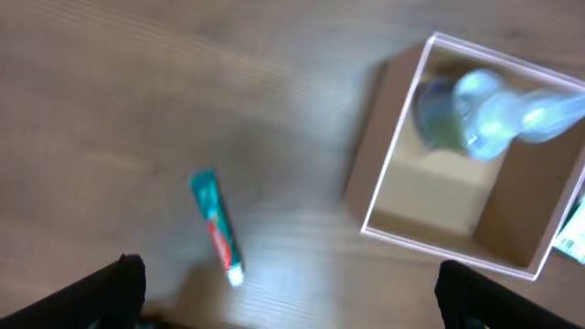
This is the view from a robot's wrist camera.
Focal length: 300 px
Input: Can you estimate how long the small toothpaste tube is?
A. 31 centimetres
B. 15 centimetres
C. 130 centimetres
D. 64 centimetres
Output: B.
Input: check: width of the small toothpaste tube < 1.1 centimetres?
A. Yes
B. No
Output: B.
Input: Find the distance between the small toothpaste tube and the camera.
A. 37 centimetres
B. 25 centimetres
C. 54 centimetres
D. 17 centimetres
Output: A.
